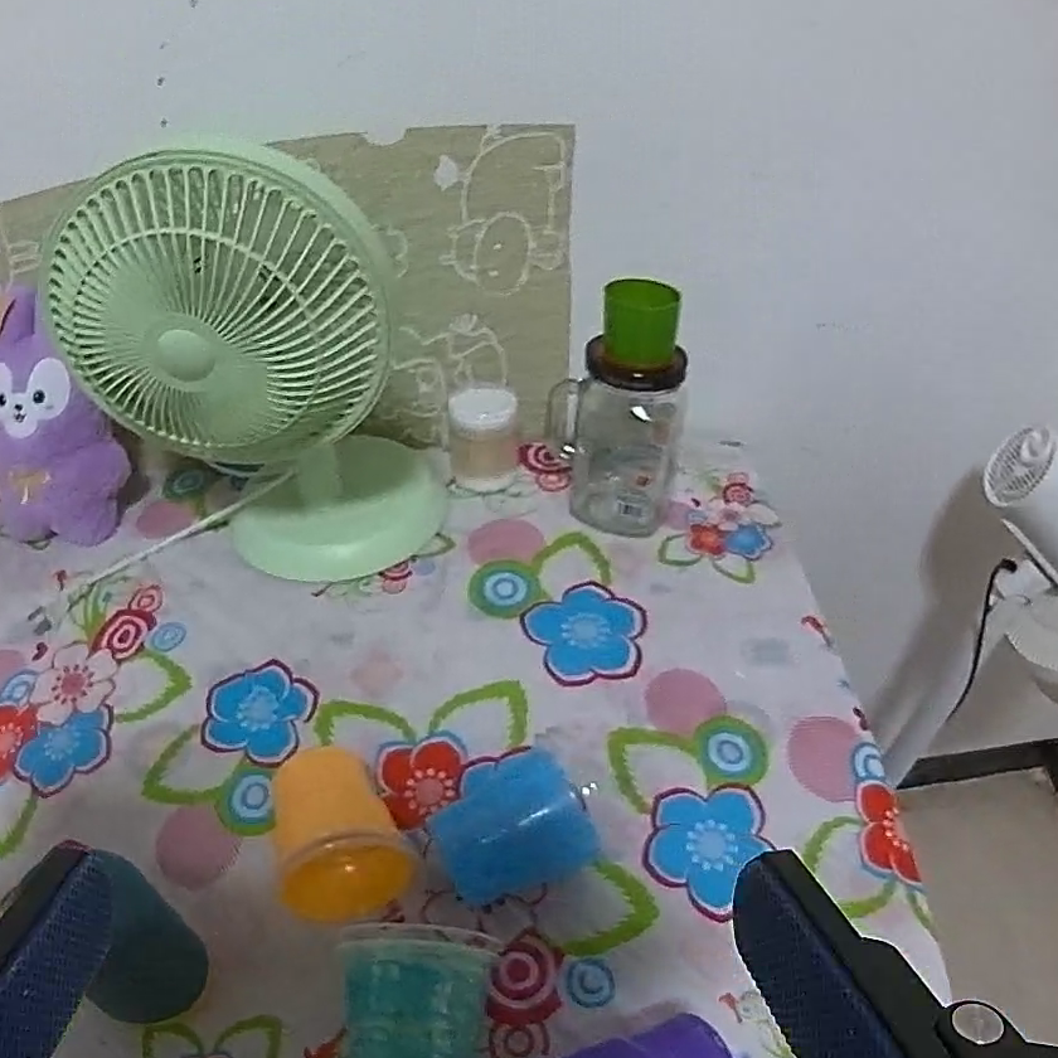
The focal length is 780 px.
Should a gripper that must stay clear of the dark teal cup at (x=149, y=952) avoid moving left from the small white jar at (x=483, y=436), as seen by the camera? yes
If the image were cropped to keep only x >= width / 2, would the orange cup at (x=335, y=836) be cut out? yes
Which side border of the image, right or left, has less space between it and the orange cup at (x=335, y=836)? left
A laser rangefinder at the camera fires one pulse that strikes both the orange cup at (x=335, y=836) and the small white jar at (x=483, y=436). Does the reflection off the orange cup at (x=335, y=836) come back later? no
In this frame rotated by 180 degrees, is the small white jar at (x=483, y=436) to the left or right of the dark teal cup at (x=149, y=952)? left
